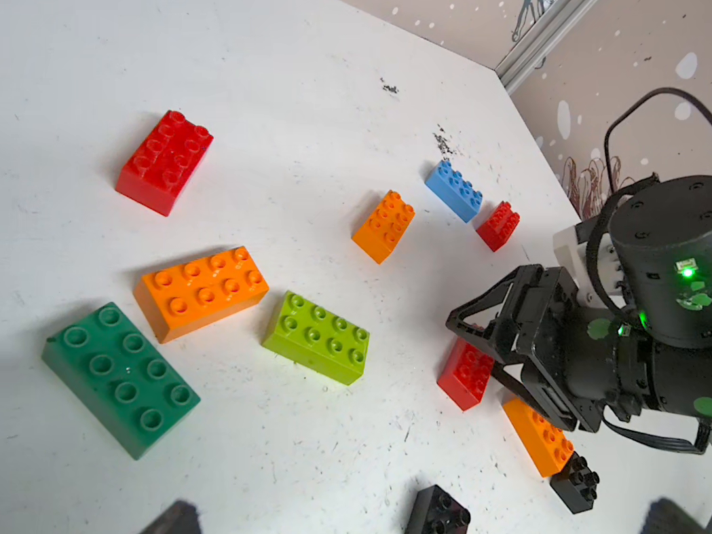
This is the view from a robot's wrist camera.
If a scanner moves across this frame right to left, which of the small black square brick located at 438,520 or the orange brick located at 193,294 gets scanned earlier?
the small black square brick
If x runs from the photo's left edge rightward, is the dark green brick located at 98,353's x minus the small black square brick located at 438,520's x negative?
yes
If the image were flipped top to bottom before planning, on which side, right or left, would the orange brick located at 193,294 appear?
left
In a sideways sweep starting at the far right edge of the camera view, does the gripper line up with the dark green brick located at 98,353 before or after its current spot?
after
